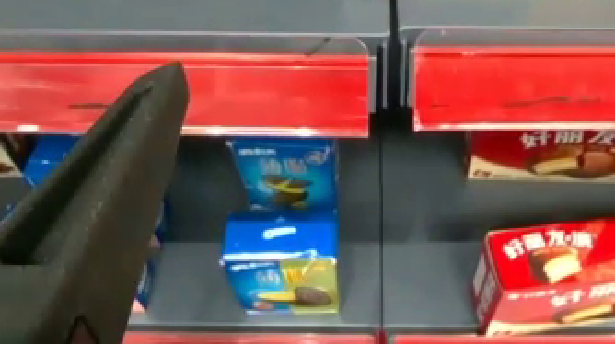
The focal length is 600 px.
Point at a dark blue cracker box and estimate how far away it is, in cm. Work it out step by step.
Position in the image: (278, 260)
Edges: (221, 264), (336, 261)
Apparent size = sqrt((336 - 221)^2 + (264 - 261)^2) = 115 px
Physical size ≈ 9.8 cm
Distance = focal length * physical size / apparent size = 600 * 9.8 / 115 = 51.1 cm
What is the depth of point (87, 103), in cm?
27.2
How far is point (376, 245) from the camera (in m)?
0.648
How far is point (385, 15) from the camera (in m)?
0.273
